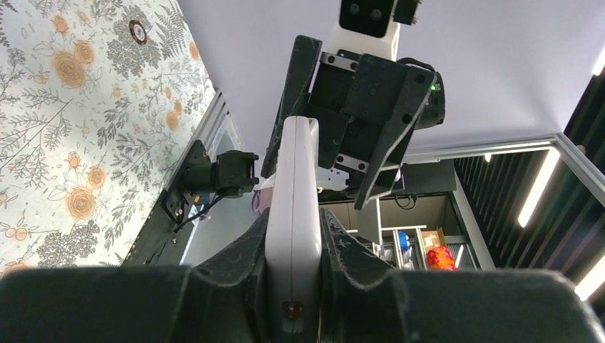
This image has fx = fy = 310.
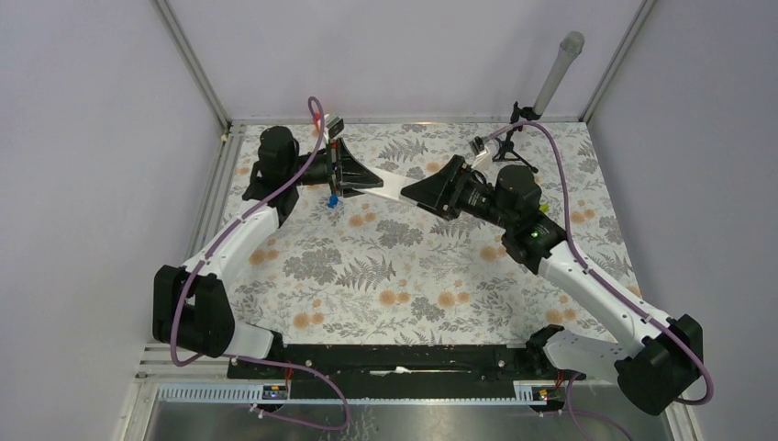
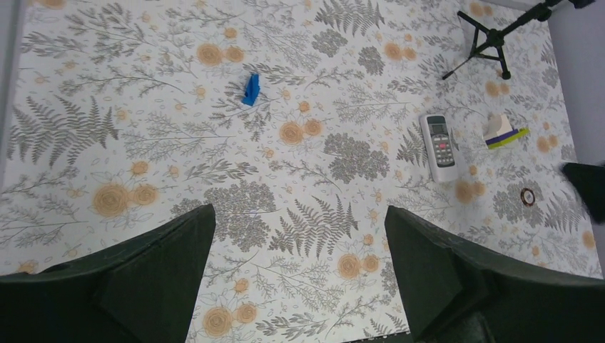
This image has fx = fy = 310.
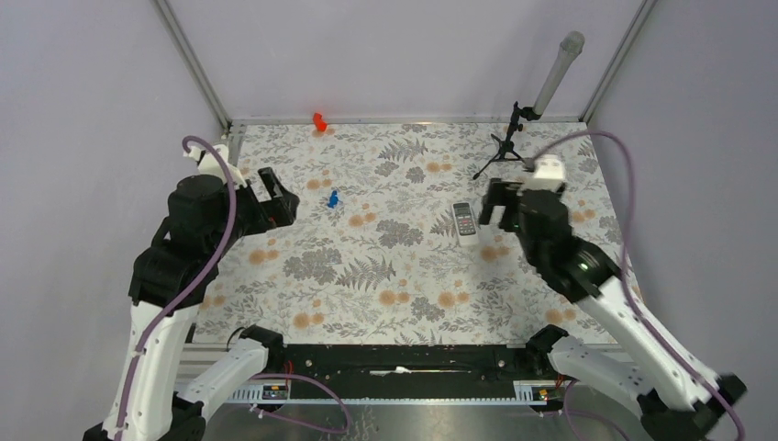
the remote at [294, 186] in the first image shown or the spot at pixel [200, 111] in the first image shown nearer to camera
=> The remote at [294, 186] in the first image shown.
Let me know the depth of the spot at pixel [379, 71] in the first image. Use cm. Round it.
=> 24 cm.
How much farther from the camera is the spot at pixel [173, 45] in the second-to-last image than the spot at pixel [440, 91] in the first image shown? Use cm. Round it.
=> 16 cm.
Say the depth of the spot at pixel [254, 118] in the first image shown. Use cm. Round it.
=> 90 cm.
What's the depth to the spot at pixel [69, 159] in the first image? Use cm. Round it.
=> 38 cm.
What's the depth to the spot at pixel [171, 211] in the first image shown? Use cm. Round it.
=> 56 cm.
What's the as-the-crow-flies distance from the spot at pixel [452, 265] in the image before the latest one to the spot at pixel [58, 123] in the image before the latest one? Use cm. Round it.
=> 50 cm.
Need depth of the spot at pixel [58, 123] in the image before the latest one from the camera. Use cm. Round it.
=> 41 cm.
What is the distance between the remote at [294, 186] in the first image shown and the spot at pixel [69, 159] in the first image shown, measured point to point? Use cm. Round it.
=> 39 cm.
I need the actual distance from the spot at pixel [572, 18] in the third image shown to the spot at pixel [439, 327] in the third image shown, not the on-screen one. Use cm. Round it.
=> 103 cm.
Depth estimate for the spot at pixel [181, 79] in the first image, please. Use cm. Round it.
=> 65 cm.
